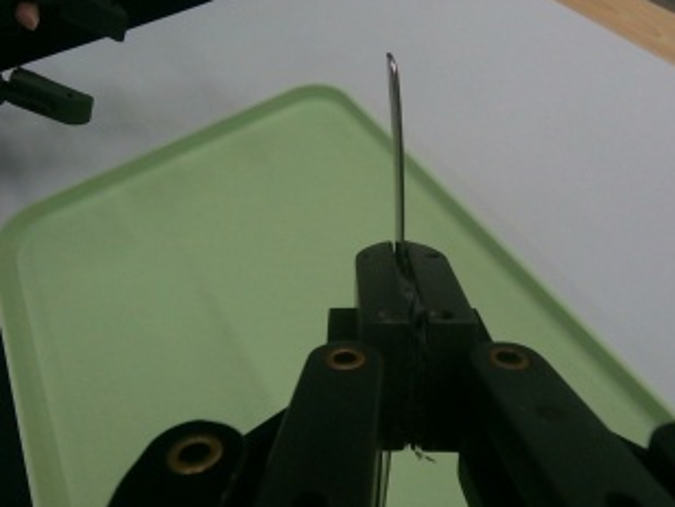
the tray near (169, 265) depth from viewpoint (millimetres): 306
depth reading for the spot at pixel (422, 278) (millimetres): 92
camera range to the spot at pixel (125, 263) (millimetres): 311
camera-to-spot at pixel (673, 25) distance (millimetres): 425
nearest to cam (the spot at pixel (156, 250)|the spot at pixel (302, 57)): spot at pixel (156, 250)
